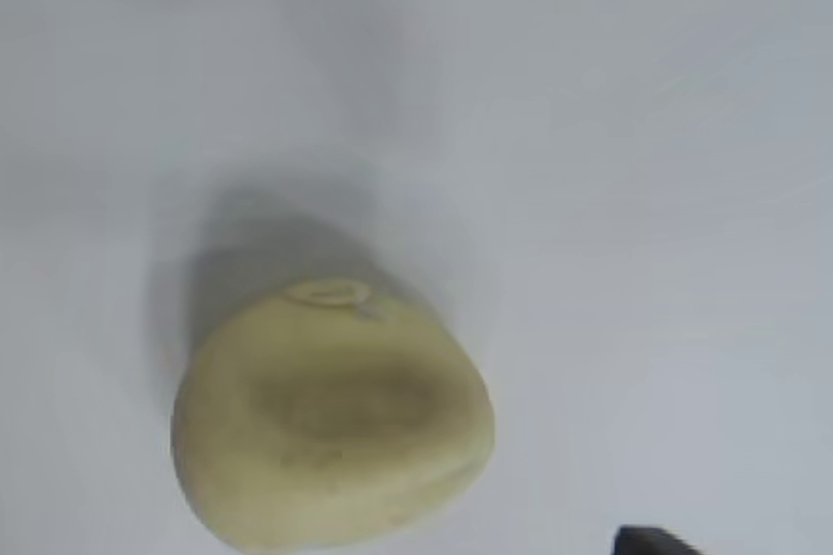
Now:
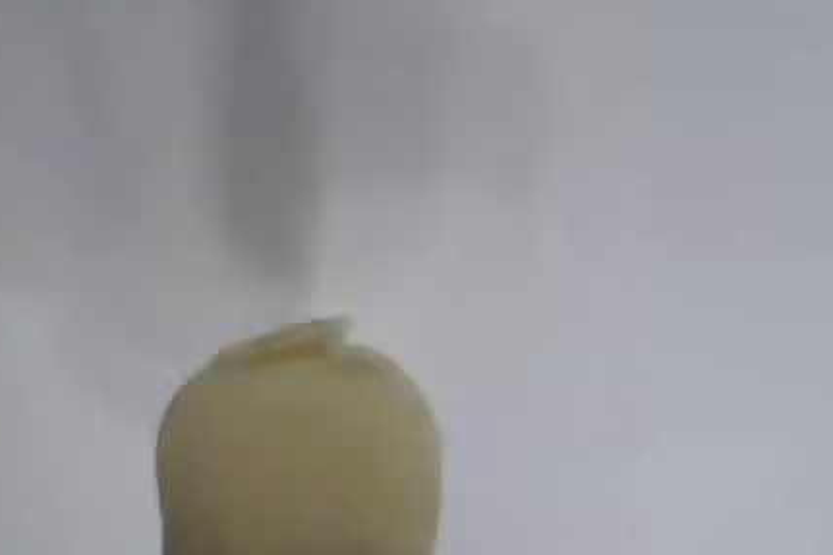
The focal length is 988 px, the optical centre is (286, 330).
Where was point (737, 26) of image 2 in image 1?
out of view
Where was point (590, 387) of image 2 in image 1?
[545, 298]
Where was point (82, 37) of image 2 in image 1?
[125, 5]
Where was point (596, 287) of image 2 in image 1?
[547, 211]
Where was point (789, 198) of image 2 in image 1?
[702, 133]
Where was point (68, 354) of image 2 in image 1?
[108, 274]
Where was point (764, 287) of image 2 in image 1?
[686, 209]
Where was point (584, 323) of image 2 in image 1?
[538, 242]
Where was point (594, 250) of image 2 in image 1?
[544, 179]
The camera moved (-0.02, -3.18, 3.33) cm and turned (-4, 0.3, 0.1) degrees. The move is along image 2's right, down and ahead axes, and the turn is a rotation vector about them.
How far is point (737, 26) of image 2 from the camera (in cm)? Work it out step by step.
In image 1: out of view, so can't triangulate
Estimated depth ≈ 15.6 cm
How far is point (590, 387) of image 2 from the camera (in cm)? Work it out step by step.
In image 1: (545, 298)
Lens distortion: small
With the camera's turn undone = (545, 298) rotated by (4, -0.3, -0.1) degrees = (541, 228)
Parallax in y = 228 - 387 = -159 px
Pixels from centre = 228 - 330 = -102 px
Depth = (focal length * move down - pixels from centre * move ahead) / parallax = (988 * (-3.18) - (-102) * 3.33) / (-159) = (-3141.84 - (-339.66)) / (-159) = -2802.18 / (-159) = 17.6 cm
